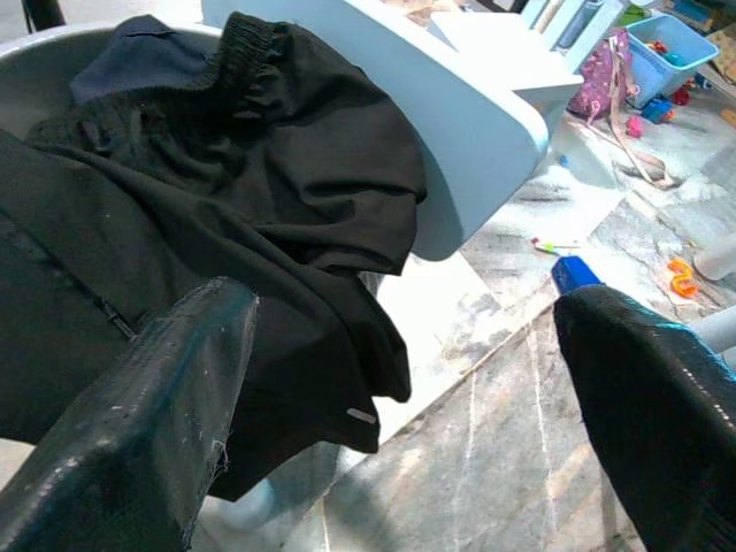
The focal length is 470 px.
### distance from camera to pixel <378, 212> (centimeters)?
That's 32.8 cm.

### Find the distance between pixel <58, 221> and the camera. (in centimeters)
I'd say 26.5 cm.

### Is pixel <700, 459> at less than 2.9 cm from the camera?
No.

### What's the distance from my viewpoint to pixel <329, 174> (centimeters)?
Depth: 34.4 cm.

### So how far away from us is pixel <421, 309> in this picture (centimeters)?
Its depth is about 103.6 cm.

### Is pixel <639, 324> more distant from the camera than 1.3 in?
Yes.

